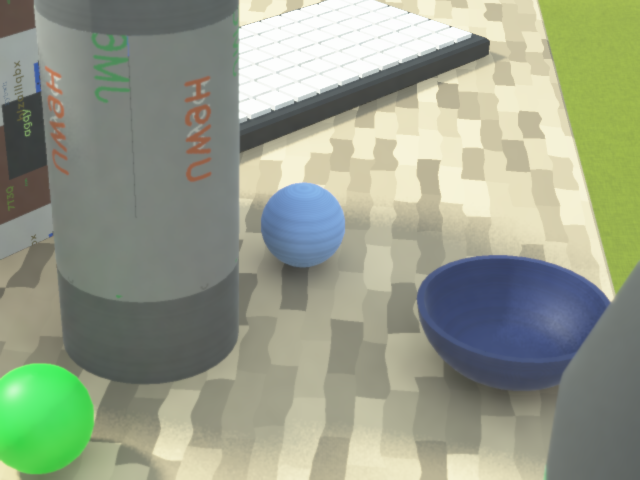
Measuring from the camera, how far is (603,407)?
249mm

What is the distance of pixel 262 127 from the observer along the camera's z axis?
0.69 meters

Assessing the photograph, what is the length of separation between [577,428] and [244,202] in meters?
0.40

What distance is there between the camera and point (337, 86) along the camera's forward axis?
2.423 feet

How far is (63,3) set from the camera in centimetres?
42.0

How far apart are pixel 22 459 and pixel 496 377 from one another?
0.18m

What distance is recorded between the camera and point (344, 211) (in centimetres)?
62.9

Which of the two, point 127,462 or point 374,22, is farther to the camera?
point 374,22

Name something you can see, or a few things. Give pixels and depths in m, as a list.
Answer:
- bowl (508, 319): 0.534 m

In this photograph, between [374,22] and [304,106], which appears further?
[374,22]

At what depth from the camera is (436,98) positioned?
2.508 ft

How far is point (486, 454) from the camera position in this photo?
0.46 metres

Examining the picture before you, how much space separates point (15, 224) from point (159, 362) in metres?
0.13

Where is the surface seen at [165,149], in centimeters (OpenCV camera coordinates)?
(-5.7, -3.3, 44.3)

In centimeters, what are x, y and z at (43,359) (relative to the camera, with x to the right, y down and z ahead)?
(-11.6, 5.0, 50.6)

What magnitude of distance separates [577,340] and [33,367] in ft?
0.75

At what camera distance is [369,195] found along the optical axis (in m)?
0.65

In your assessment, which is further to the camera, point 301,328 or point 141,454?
point 301,328
